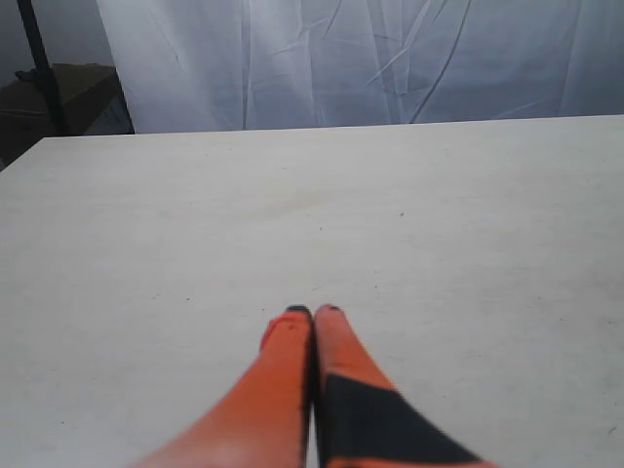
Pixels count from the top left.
Tell me the distance from the viewpoint to the spot at (x=248, y=195). Reply in plain English.

The spot at (x=248, y=195) sits 53.8 cm from the camera.

How far into the scene is the spot at (x=19, y=79), counting from the camera? Reply in plain English.

Measured from the camera, the spot at (x=19, y=79) is 83.5 cm away.

distance from the spot at (x=435, y=134) to the spot at (x=183, y=98)? Reply in plain English.

The distance separating the spot at (x=435, y=134) and the spot at (x=183, y=98) is roughly 41.5 cm.

Estimate how far from the lens the spot at (x=435, y=134) is. Reply in plain English.

The spot at (x=435, y=134) is at a depth of 65.1 cm.

Not the pixel distance, the real one: how far is the spot at (x=43, y=327) from the spot at (x=19, y=79)? Reply in plain English.

As the crow flies, the spot at (x=43, y=327) to the spot at (x=19, y=79) is 62.7 cm.

